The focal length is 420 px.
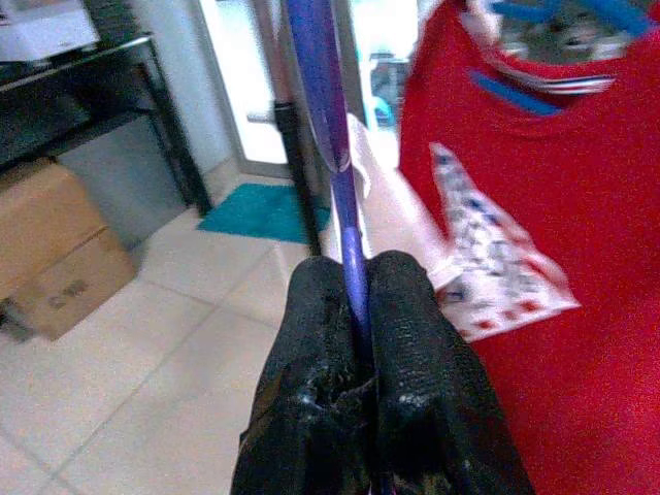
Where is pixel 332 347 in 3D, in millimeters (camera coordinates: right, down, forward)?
(0, 17, 67)

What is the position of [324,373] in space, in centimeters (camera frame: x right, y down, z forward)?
(-0.1, 1.9, 6.2)

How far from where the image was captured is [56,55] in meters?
1.134

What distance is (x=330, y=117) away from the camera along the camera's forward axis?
8.4cm

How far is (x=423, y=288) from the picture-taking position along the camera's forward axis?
85 millimetres

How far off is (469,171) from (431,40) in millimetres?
121

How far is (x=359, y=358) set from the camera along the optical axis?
0.229 ft

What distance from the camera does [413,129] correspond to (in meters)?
0.427

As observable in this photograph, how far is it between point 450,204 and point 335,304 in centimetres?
33.8

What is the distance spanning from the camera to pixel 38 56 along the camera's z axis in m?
1.088

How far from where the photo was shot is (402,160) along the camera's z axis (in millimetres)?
450

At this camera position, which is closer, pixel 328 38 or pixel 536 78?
pixel 328 38

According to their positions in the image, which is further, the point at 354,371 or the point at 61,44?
the point at 61,44

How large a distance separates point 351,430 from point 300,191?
1.495 ft

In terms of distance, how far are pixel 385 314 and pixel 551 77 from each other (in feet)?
0.903

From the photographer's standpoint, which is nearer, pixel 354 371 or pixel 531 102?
pixel 354 371

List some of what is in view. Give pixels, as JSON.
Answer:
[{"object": "red shirt", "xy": [536, 217]}]

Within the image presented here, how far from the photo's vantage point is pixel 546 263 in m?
0.325
